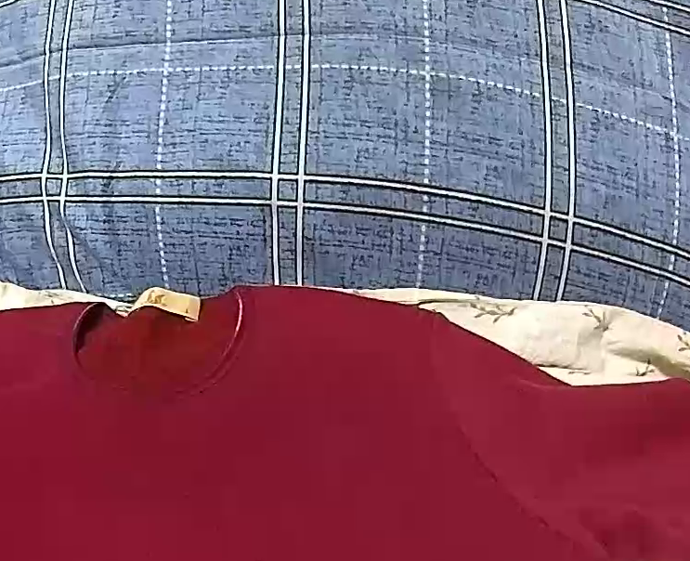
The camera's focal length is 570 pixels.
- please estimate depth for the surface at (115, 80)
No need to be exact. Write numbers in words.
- Thirty-two centimetres
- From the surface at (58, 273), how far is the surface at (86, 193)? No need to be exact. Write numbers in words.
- Six centimetres
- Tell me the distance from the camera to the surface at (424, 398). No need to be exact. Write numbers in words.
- Twenty-three centimetres
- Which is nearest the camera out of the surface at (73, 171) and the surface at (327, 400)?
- The surface at (327, 400)
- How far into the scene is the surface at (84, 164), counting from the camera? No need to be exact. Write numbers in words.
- Thirty-two centimetres
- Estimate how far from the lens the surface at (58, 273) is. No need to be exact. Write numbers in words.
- Thirty-four centimetres
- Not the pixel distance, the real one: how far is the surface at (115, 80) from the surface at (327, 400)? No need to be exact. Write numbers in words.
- Twenty-four centimetres
